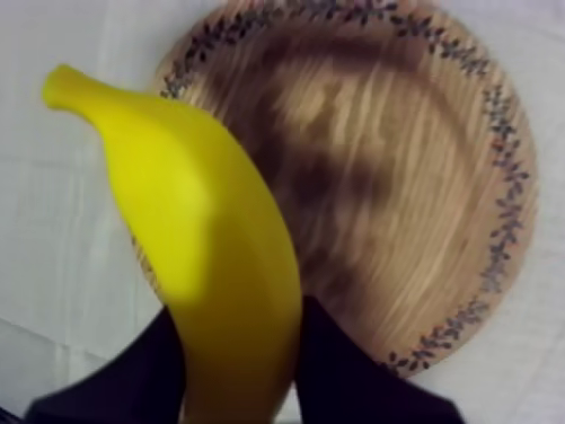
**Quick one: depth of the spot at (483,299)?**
29.7cm

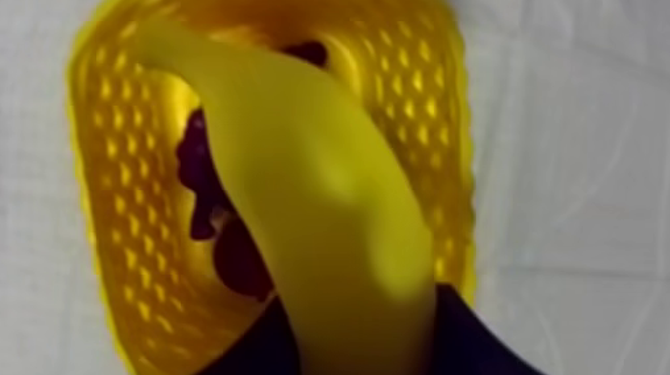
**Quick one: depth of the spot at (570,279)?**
36.6cm

